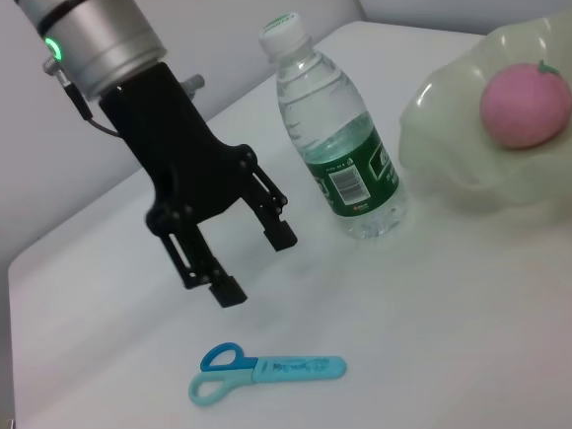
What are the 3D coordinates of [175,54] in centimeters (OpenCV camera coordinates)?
(-15.2, -21.9, 82.9)

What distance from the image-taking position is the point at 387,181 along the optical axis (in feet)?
1.473

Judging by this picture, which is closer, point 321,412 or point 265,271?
point 321,412

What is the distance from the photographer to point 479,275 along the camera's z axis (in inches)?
15.37

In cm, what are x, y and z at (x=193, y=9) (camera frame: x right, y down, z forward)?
(-12.4, -27.6, 81.8)

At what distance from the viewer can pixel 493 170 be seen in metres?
0.461

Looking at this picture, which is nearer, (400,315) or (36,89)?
(400,315)

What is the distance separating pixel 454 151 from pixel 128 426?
328 mm

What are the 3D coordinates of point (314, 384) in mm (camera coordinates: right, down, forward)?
(18, 110, 387)

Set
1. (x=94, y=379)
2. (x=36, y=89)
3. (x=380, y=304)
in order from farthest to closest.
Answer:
1. (x=36, y=89)
2. (x=94, y=379)
3. (x=380, y=304)

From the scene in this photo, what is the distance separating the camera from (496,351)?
13.38 inches

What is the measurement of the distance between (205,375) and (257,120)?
41.5 centimetres

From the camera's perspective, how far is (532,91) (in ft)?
1.421

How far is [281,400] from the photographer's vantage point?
39.0 centimetres

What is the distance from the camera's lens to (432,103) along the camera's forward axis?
1.645ft

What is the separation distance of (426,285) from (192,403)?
18.6 centimetres

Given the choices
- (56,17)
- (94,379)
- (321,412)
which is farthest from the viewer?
(94,379)

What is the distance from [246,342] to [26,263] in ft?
1.449

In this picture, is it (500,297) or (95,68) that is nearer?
(95,68)

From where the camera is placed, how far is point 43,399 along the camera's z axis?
1.710 feet

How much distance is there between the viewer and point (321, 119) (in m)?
0.417

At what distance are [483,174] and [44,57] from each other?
57.3 cm

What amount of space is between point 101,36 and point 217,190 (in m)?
0.107
